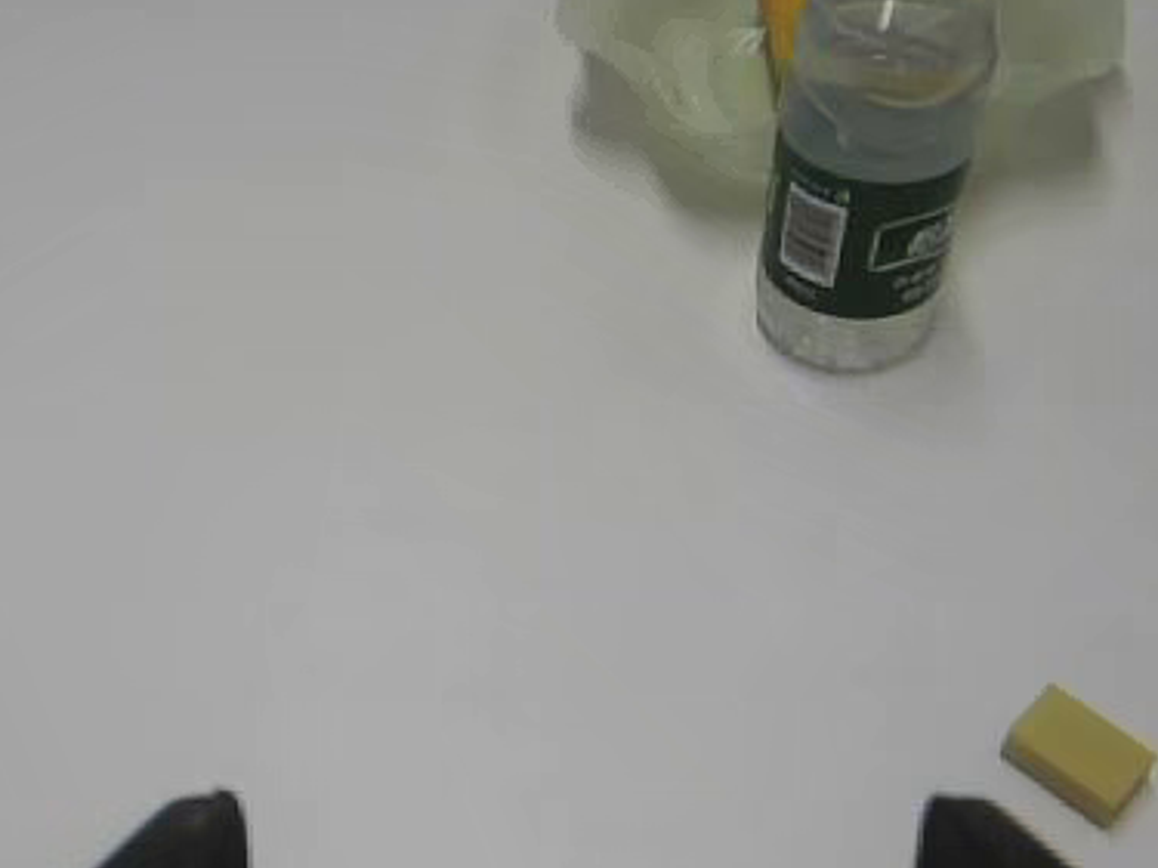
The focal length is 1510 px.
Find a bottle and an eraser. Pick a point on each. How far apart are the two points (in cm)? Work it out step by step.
Bottle: at (893, 41), depth: about 40.8 cm
Eraser: at (1066, 745), depth: about 38.2 cm
Difference in the image plane: about 18.8 cm
Depth difference = 40.8 - 38.2 = 2.6 cm
Distance = sqrt(difference in the image plane^2 + depth difference^2) = sqrt(18.8^2 + 2.6^2) = 19.0 cm
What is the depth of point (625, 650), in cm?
41.6
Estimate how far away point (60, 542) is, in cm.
44.5
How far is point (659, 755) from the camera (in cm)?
39.3
